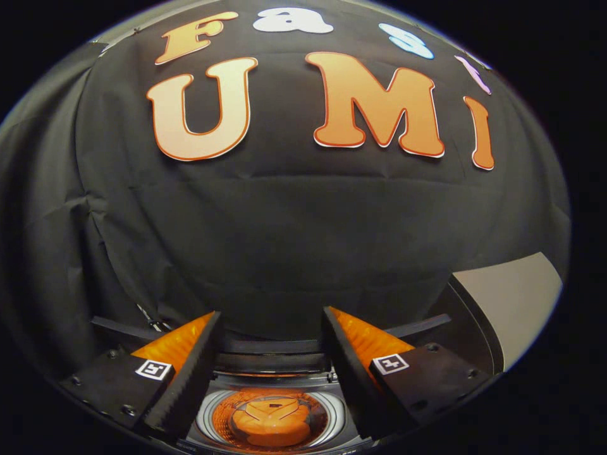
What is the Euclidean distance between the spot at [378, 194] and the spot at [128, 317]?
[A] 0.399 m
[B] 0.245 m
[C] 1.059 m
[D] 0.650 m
C
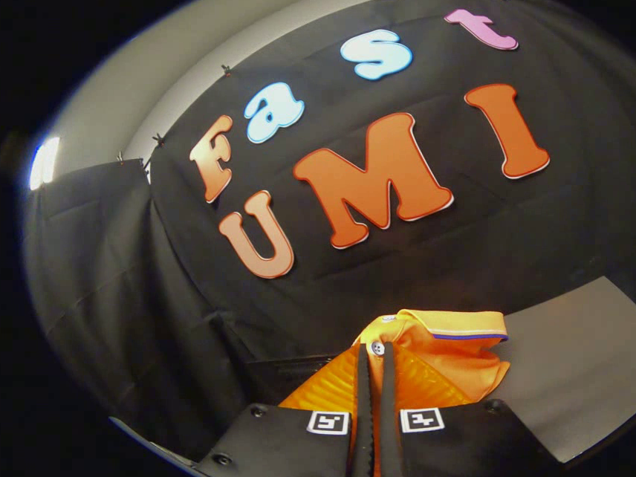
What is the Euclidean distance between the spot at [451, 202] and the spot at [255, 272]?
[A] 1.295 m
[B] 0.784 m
B
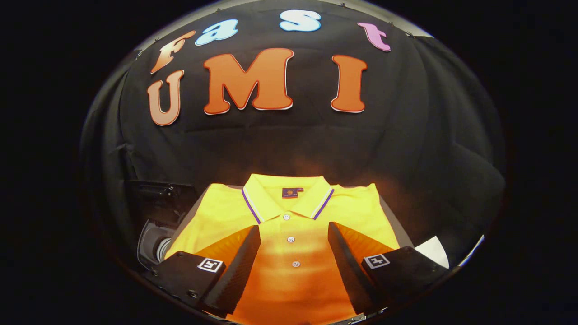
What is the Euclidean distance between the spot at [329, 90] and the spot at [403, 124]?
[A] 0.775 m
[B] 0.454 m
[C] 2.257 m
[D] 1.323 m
B
